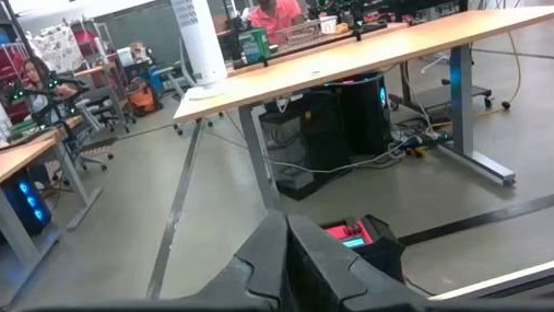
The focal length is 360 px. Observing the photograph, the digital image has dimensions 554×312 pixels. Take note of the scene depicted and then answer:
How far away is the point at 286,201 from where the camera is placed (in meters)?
2.18

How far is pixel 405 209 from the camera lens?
72.85 inches

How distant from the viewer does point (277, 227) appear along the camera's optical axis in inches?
3.62

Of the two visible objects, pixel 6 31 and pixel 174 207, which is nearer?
pixel 174 207

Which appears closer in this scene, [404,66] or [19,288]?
[19,288]

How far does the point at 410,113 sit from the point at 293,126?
122.8 cm

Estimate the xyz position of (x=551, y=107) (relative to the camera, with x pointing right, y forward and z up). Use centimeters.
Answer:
(185.0, 251.3, 32.4)

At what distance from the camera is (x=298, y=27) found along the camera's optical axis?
249.7 cm

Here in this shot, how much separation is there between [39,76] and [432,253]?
296.4 cm

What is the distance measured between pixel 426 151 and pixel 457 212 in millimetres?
708

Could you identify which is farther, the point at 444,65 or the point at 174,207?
the point at 444,65

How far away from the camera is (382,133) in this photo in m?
2.40

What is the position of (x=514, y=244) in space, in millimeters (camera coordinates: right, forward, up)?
(957, 1480, -360)

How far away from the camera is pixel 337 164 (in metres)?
2.29

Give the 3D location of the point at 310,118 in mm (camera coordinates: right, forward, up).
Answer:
(192, 2095, 216)

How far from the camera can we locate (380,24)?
2.45m

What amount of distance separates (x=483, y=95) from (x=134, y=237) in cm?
278.0

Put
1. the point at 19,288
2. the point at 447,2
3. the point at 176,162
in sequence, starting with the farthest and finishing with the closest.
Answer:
the point at 176,162 > the point at 447,2 > the point at 19,288

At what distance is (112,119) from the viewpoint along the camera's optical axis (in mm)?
4570

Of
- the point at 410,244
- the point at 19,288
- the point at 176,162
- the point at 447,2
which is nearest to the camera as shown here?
the point at 410,244

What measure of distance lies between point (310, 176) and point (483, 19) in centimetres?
119.9

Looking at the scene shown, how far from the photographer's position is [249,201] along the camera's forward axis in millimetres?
2263

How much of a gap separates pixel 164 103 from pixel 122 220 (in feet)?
10.94
